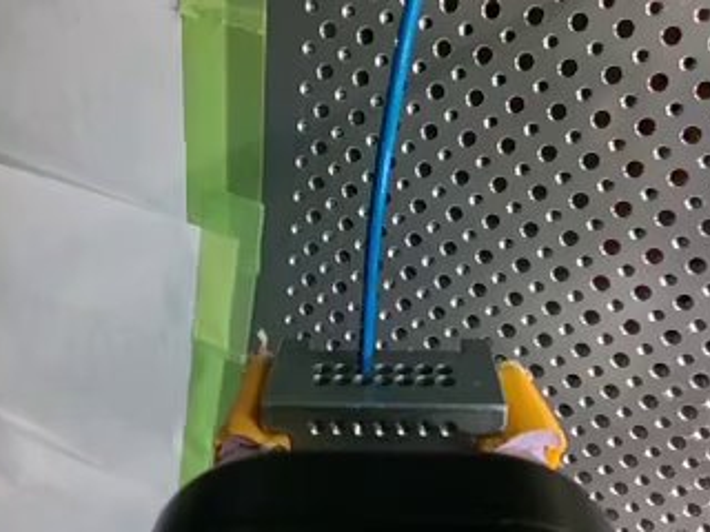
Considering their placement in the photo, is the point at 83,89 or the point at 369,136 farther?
the point at 83,89

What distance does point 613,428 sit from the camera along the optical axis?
36.6 centimetres

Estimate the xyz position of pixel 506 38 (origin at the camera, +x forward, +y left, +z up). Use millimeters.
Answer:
(317, -72, 107)

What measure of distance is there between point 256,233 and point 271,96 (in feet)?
0.27

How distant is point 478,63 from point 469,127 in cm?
3.1

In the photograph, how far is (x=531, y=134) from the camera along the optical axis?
1.079 feet

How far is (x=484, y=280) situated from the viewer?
14.22 inches

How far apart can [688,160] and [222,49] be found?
9.56 inches

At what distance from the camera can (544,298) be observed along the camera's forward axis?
1.157ft

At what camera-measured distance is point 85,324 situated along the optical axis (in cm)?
49.0

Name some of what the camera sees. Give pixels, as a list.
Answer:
- grey connector [380,384]

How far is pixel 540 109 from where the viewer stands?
321 millimetres

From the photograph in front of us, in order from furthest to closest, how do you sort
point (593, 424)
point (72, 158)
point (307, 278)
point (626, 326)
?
point (72, 158)
point (307, 278)
point (593, 424)
point (626, 326)

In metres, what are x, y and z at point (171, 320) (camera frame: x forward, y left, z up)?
(0.452, 0.123, -0.037)

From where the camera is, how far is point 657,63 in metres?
0.30

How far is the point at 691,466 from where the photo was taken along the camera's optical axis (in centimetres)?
36.0

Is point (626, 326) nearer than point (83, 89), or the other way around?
point (626, 326)

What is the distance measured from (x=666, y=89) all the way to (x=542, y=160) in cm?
6.2
